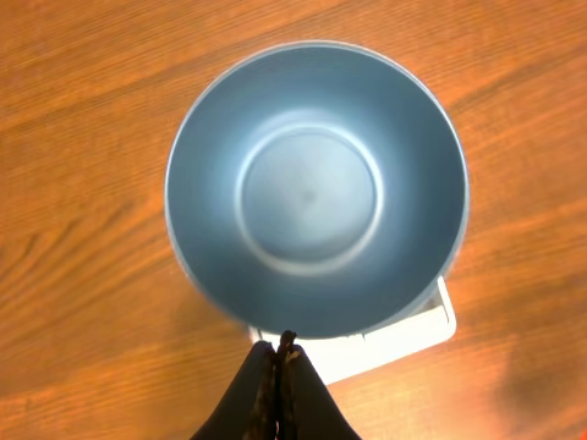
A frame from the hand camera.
Q1. From the camera's point of view, is the spot at [367, 378] more than 7 inches away?
A1. Yes.

Q2. So is the spot at [292, 71] further from the camera than 5 inches, would you say?
A2. Yes.

Q3. Estimate how far from the lens the spot at [78, 326] is.
A3. It's about 12.7 inches away.

Q4. Looking at this photo, what's the depth of the spot at [9, 301]?
A4. Looks like 12.6 inches.

Q5. If I'm looking through this camera, how far away is the spot at [575, 202]?
A5. 12.8 inches.

Q6. Say how far the spot at [78, 326] is from the spot at [9, 301].
A6. About 2.4 inches apart.

Q7. Find the distance between the spot at [124, 329] and the camera.
A7. Roughly 12.7 inches.

